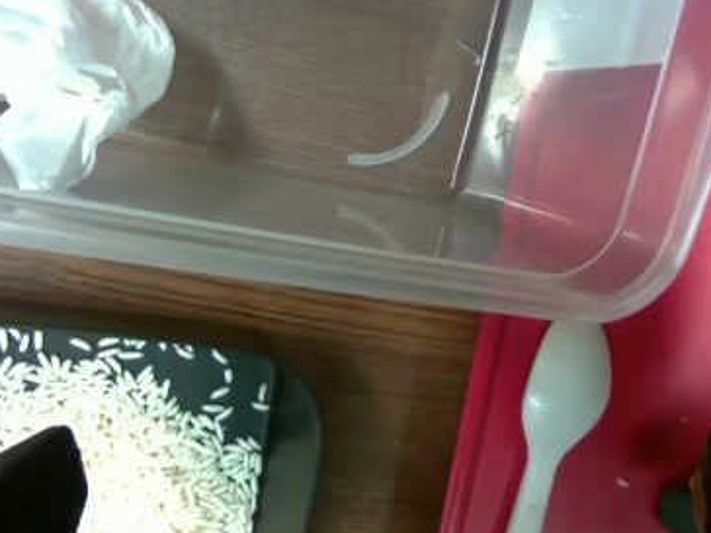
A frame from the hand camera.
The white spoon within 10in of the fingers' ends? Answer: Yes
